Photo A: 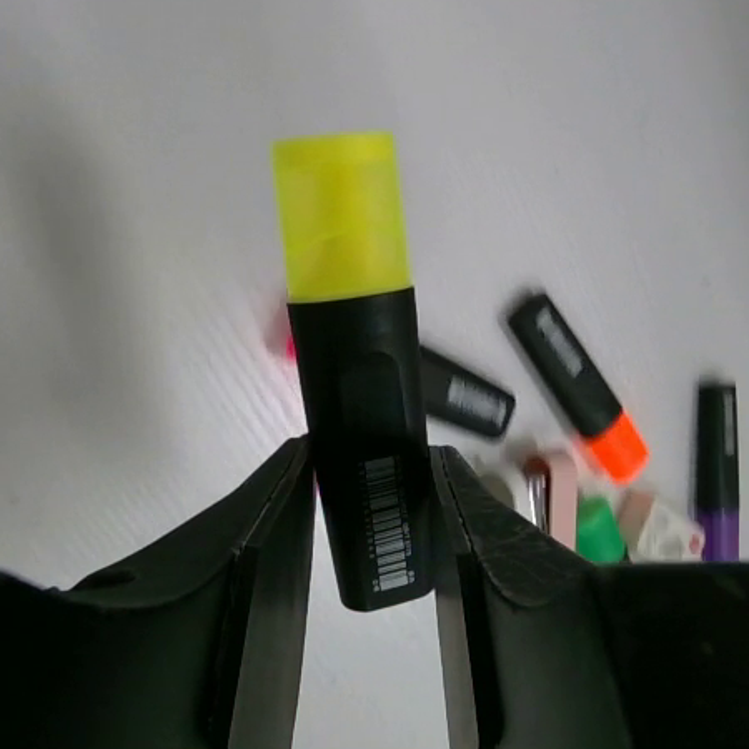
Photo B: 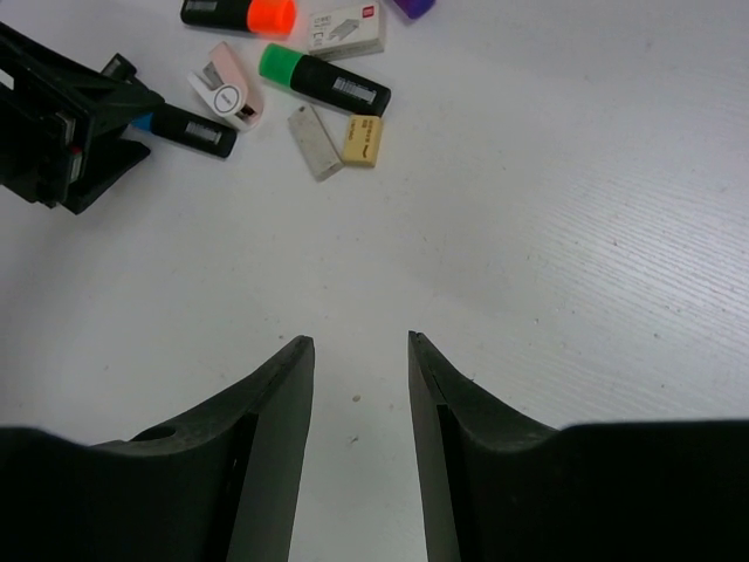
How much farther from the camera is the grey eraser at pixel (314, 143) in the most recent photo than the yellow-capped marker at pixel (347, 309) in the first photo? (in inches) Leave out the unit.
7.7

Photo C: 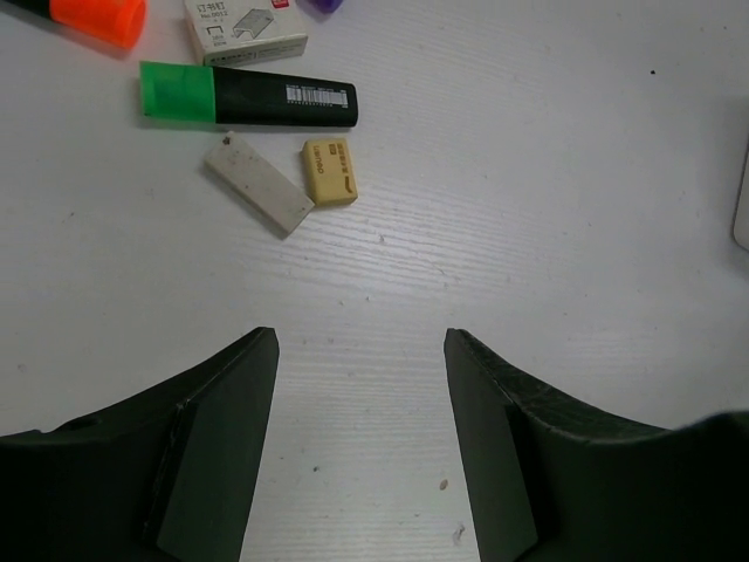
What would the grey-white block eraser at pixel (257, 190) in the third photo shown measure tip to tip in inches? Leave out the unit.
2.1

